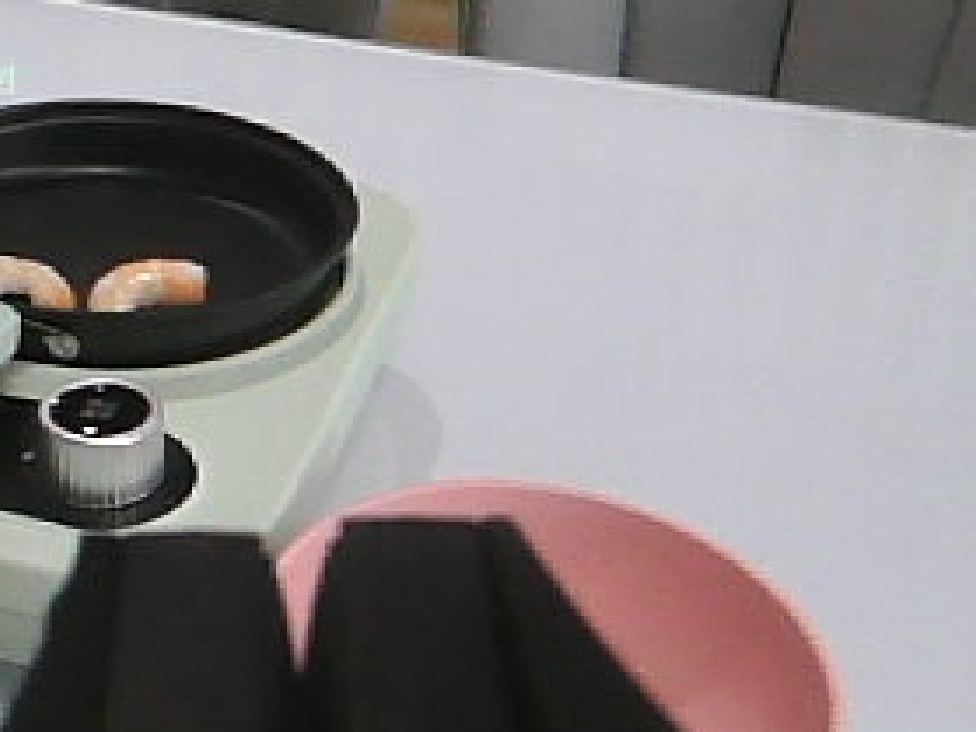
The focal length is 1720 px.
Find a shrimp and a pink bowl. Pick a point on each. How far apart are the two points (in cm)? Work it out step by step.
Shrimp: pixel (141, 285), depth ≈ 53.5 cm
Pink bowl: pixel (694, 625), depth ≈ 44.9 cm
Difference across the image ≈ 17.1 cm
Depth difference = 53.5 − 44.9 = 8.6 cm
Distance = √(difference across the image² + depth difference²) = √(17.1² + 8.6²) = 19.1 cm
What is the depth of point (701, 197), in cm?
78.3
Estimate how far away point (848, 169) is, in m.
0.82
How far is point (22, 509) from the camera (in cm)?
43.2
